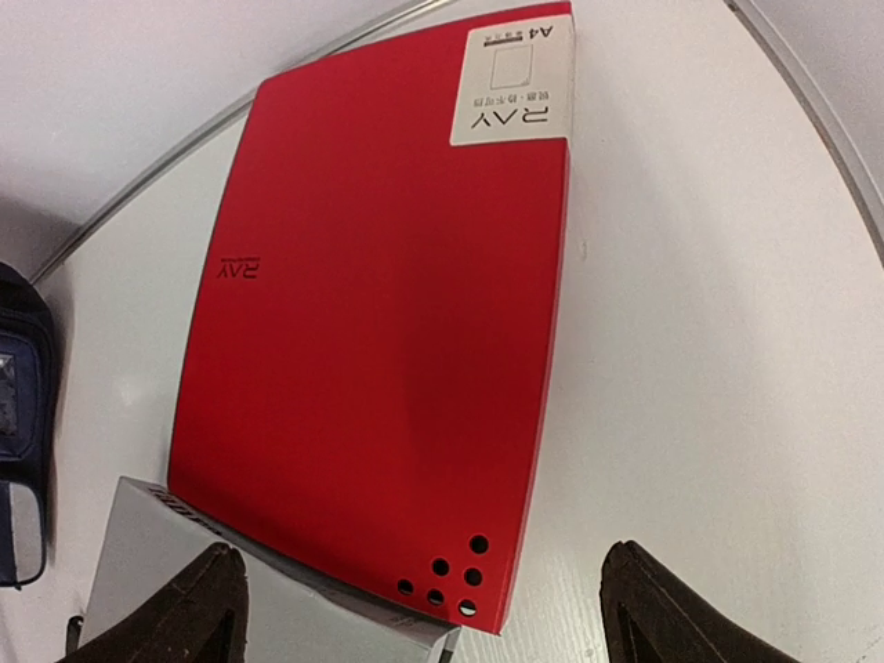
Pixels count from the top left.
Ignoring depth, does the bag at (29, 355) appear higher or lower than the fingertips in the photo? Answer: The bag at (29, 355) is higher in the photo.
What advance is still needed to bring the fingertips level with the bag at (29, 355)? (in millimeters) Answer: About 218 mm along the axis.
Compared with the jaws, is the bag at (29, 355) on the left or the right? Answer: The answer is left.
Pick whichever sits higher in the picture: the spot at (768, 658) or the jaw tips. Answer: The jaw tips are higher in the picture.
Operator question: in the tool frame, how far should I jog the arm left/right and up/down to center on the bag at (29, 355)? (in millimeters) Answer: You'd move 363 mm to the left and 74 mm down.
